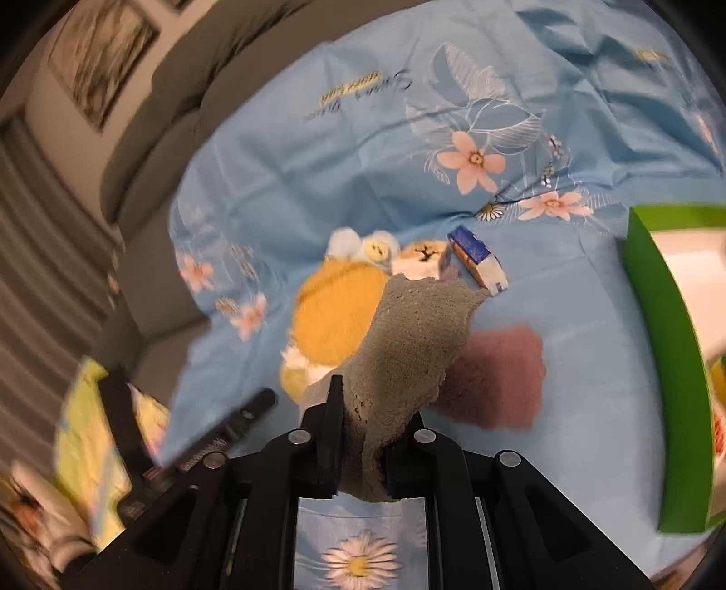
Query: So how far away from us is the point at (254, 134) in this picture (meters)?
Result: 0.384m
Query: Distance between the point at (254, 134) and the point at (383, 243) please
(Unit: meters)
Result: 0.308m
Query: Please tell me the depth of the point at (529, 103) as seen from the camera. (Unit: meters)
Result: 0.235m
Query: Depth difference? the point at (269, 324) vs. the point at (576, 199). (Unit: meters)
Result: 0.190m
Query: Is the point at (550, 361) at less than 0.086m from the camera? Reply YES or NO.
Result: NO
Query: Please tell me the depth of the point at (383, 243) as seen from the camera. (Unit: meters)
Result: 0.328m
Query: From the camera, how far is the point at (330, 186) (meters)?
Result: 0.397m
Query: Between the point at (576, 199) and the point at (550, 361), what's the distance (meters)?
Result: 0.261m
